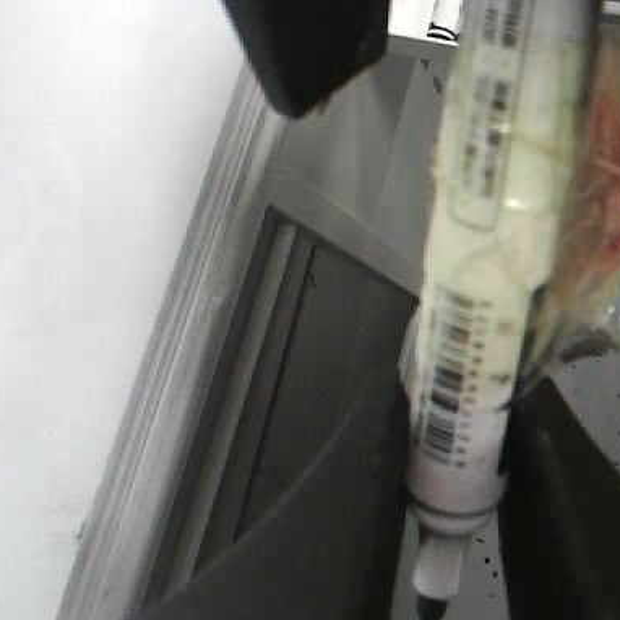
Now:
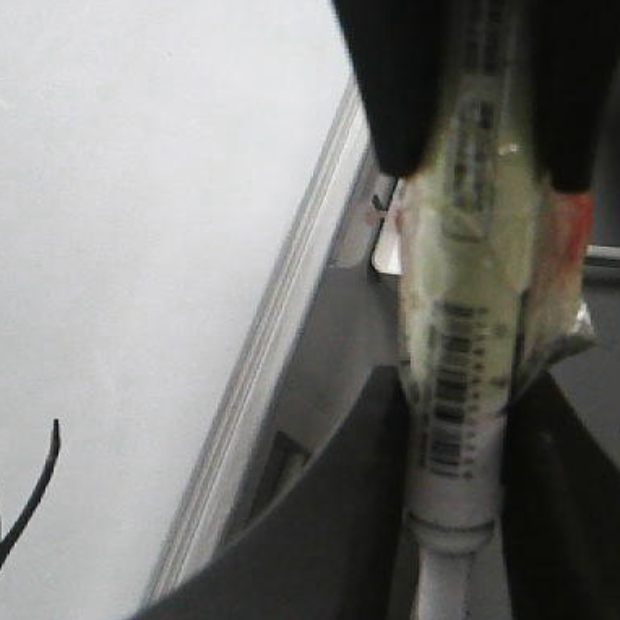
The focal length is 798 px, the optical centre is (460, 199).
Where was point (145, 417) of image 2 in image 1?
[118, 201]
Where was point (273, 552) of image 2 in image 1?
on the gripper
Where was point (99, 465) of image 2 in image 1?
[71, 253]
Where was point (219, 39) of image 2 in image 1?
out of view
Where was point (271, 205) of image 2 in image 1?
out of view
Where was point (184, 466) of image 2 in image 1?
[168, 252]
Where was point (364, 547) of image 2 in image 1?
on the gripper
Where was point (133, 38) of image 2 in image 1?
out of view
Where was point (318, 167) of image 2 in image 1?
out of view
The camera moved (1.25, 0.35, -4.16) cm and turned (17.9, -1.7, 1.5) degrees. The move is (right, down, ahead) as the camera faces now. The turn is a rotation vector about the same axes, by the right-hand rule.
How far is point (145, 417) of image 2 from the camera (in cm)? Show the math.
Match in image 1: (118, 201)
Lens distortion: small
With the camera's turn undone = (118, 201) rotated by (-17.9, 1.7, -1.5) degrees = (132, 467)
Disparity in y = 467 - 417 = 50 px
Pixels from centre = 467 - 199 = 268 px
Depth = (focal length * move down - pixels from centre * move ahead) / disparity = (798 * 0.35 - 268 * (-4.16)) / 50 = (279.3 - (-1114.88)) / 50 = 1394.18 / 50 = 27.9 cm
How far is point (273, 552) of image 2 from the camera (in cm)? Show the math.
Match in image 1: it moves with the camera, so can't triangulate
Depth: about 6.9 cm
